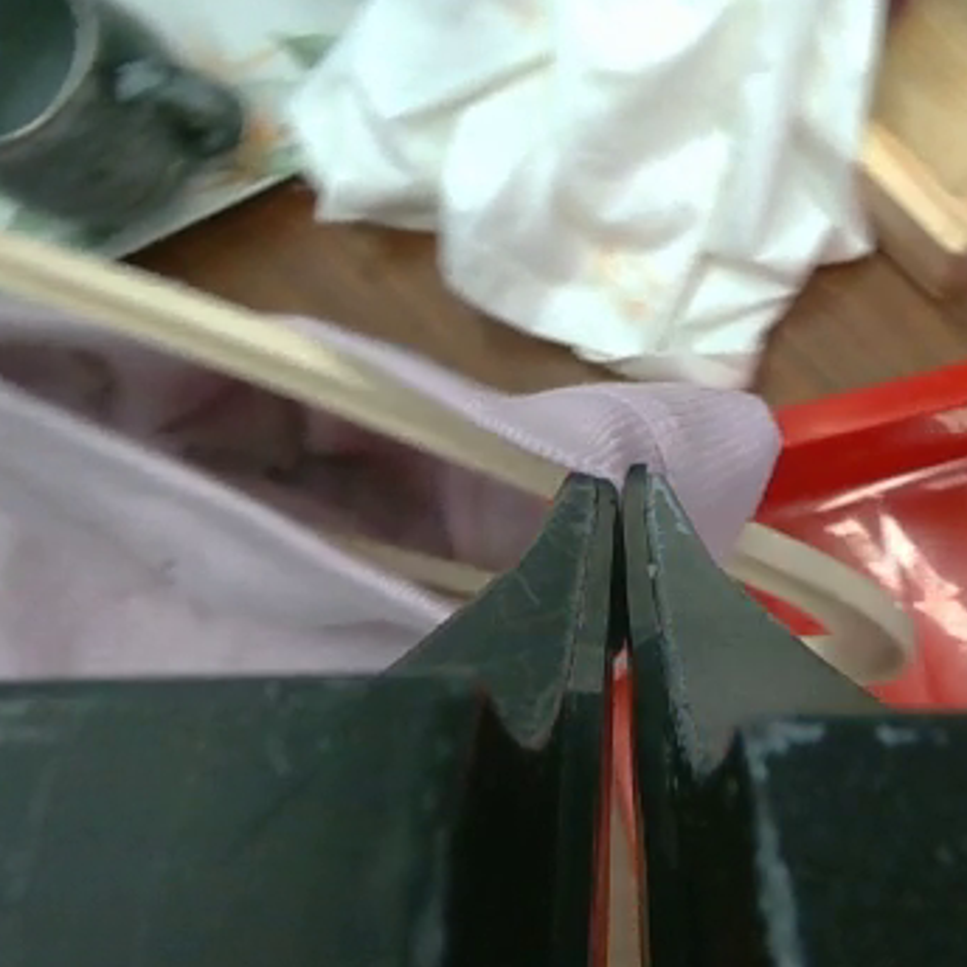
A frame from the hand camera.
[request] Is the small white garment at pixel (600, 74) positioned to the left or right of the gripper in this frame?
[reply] left
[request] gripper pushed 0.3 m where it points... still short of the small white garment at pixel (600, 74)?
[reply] no
